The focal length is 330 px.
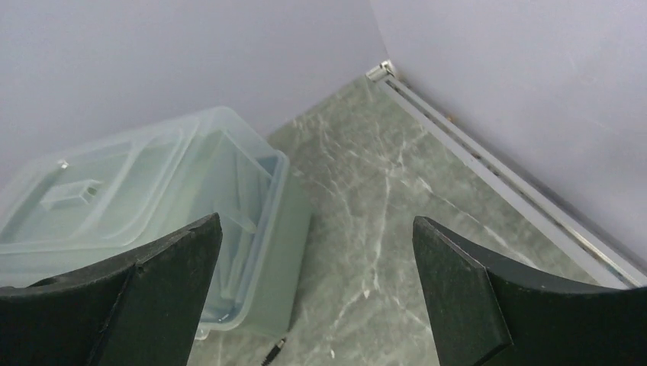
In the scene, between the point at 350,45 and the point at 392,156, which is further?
the point at 350,45

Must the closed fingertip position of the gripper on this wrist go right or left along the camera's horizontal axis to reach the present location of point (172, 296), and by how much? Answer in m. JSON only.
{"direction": "left", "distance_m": 0.044}

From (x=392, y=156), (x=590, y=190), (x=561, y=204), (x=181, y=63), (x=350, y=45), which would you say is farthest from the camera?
(x=350, y=45)

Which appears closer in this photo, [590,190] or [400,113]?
[590,190]

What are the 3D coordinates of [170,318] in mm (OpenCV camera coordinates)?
(-50, 43, 104)

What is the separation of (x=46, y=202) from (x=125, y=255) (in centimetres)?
38.7

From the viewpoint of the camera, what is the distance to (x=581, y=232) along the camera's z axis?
33.5 centimetres

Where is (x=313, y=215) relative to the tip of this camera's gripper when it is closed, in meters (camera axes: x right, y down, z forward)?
(-0.018, 0.031, 0.337)

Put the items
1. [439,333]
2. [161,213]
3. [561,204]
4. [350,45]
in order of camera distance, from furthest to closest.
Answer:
[350,45], [561,204], [161,213], [439,333]

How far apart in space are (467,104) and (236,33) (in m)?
0.37

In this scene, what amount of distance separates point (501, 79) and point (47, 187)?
0.57 m

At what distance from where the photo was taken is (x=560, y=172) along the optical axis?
1.146 feet

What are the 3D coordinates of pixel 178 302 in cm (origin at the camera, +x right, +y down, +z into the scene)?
(-5.0, 4.0, 10.8)

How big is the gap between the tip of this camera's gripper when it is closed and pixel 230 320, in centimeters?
20.7

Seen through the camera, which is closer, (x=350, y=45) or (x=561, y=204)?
(x=561, y=204)

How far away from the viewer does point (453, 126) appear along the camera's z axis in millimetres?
482

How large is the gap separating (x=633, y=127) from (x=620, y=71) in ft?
0.15

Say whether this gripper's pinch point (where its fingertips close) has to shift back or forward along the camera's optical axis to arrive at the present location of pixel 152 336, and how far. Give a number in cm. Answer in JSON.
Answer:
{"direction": "back", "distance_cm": 5.6}

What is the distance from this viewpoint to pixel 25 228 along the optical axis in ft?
1.24

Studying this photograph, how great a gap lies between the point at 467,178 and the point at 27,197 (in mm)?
567

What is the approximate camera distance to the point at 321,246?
17.66 inches

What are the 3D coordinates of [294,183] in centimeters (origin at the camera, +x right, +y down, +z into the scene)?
(-4.5, 0.2, 42.1)

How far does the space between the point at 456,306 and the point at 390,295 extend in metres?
0.29

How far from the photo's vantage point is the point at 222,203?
308mm

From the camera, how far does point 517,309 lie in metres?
0.07

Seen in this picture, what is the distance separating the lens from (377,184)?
18.59 inches

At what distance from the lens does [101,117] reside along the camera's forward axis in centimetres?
53.2
